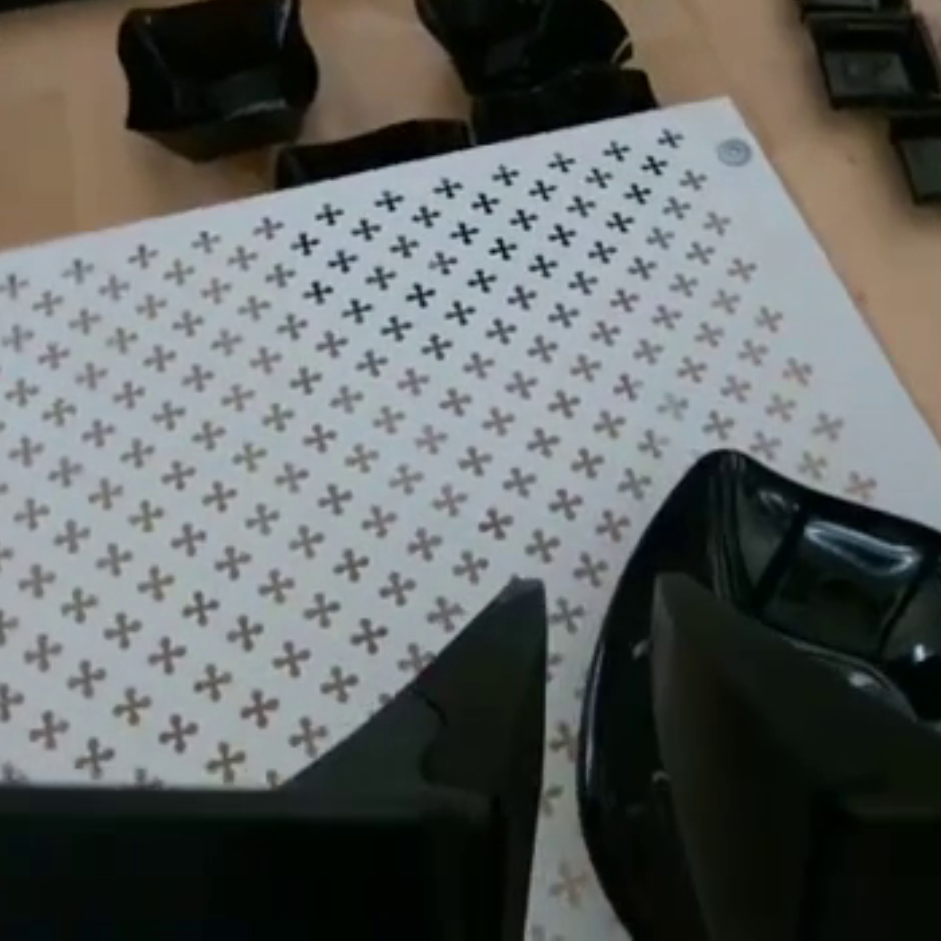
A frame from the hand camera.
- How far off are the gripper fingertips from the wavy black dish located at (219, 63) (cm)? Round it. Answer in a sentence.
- The wavy black dish located at (219, 63) lies roughly 42 cm from the fingertips.
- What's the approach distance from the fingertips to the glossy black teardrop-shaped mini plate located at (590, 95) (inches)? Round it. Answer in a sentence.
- Measured along the approach axis, the fingertips are short of the glossy black teardrop-shaped mini plate located at (590, 95) by 13 in.
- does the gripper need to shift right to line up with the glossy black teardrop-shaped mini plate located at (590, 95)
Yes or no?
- yes
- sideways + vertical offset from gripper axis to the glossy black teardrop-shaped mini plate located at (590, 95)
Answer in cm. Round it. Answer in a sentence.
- In the gripper's frame, pointing the fingers straight at the glossy black teardrop-shaped mini plate located at (590, 95) calls for a shift of 3 cm right and 7 cm up.
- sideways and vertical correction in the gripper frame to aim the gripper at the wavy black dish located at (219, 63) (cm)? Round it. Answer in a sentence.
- Aligning the claw with the wavy black dish located at (219, 63) in the gripper's own frame takes 15 cm left and 9 cm up.
